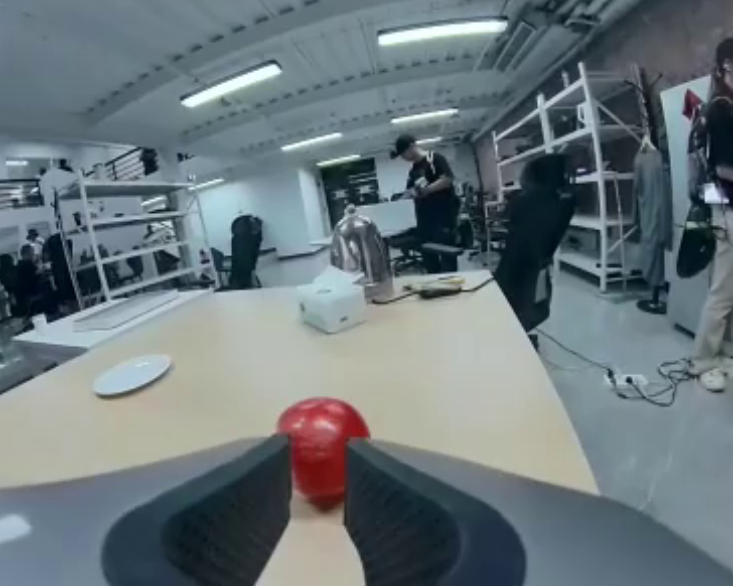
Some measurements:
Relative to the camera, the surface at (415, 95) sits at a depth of 4.6 metres.
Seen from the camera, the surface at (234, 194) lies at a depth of 5.2 metres.
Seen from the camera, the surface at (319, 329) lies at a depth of 0.6 metres.
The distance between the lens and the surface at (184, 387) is 0.4 metres.
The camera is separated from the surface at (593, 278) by 3.0 metres.
